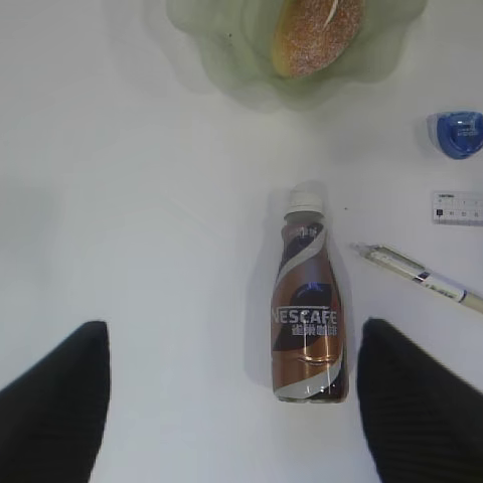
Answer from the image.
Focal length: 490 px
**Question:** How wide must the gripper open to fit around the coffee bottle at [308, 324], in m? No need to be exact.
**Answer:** About 0.05 m.

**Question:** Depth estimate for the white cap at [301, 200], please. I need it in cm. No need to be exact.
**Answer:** About 41 cm.

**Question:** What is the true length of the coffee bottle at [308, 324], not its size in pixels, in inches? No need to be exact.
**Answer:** About 6 in.

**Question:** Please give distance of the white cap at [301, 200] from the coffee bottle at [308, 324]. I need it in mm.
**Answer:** About 102 mm.

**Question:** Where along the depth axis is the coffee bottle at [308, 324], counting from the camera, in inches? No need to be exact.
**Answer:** About 14 in.

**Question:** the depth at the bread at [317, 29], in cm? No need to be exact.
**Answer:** About 41 cm.

